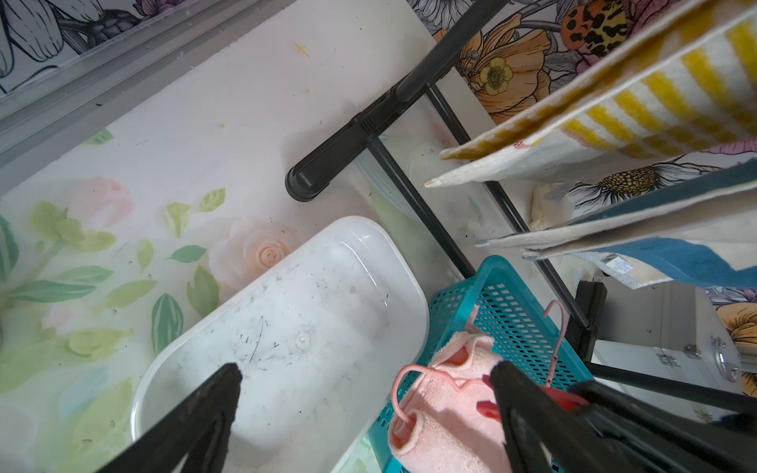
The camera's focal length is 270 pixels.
Up or down: where is the white tray at (324,327) in the image relative to the pink towel at (453,440)?
Answer:
Up.
Straight-line check: does the teal basket at (524,332) lie more than 20 centimetres from the fingertips? (yes/no)
Answer:
Yes.
If the gripper stays put, does the pink towel at (453,440) need to shift left to align with it? (yes/no)
Answer:
Yes.
Looking at this photo, which direction (right or left) should the gripper shift to line up with the white tray at (324,327)?
Answer:
Left.
which direction in depth does the pink towel at (453,440) travel to get to the teal basket at (524,332): farther from the camera or closer to it?
Answer:
Farther.
Does pushing the gripper 38 centimetres ahead make its fingertips undershoot the white tray at (324,327)? (yes/no)
Answer:
No.
